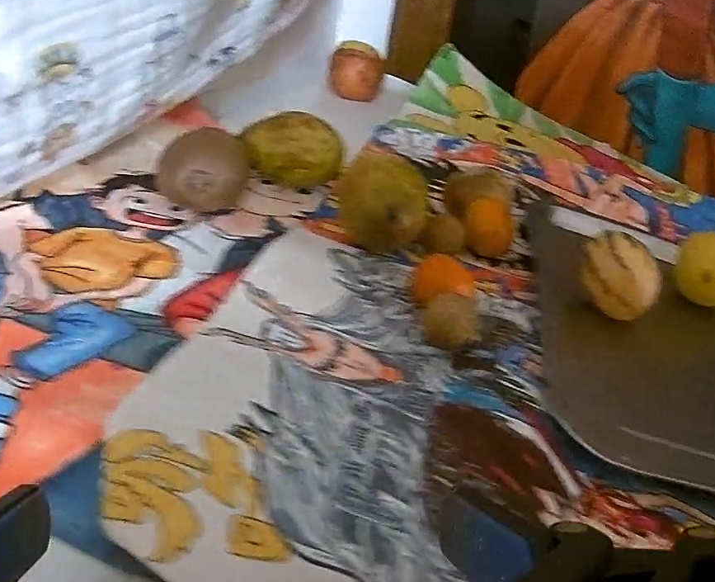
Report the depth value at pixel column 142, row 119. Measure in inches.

14.8 inches

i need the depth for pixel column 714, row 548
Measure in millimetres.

87 millimetres

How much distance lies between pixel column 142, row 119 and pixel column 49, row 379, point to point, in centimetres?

22.8 centimetres

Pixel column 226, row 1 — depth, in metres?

0.430 metres

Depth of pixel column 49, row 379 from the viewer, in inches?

8.0 inches

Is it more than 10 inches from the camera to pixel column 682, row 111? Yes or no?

yes

